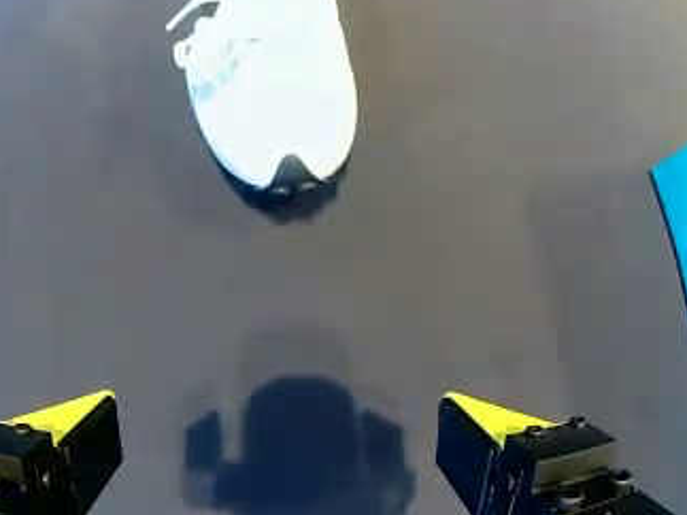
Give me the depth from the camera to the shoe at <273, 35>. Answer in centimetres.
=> 22.6 cm
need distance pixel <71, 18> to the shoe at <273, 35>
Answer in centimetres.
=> 23.1 cm
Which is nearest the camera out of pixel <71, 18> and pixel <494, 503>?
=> pixel <494, 503>
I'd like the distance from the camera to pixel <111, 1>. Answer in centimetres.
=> 30.8 cm
